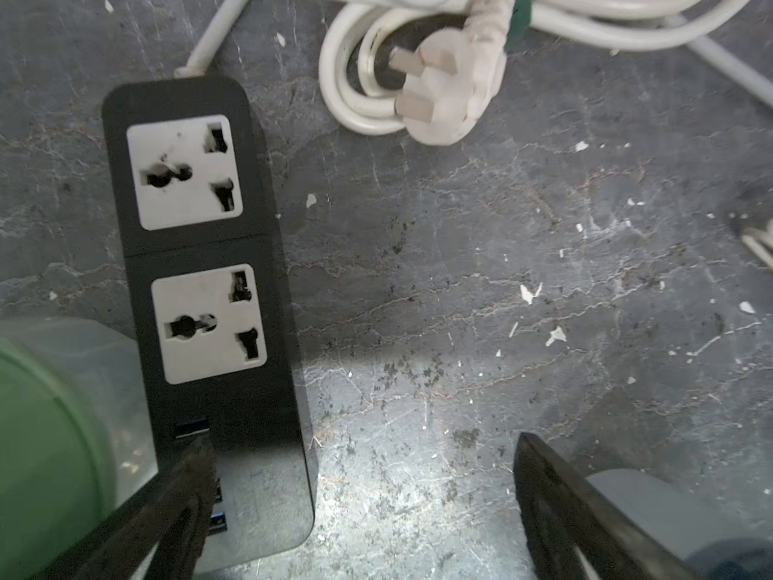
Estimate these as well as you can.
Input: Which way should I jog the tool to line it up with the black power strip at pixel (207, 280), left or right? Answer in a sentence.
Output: Relative to the gripper, the black power strip at pixel (207, 280) is on the left.
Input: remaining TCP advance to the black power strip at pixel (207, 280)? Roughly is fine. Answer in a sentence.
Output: In the gripper's forward direction, the gap from the tips to the black power strip at pixel (207, 280) measures 4cm.
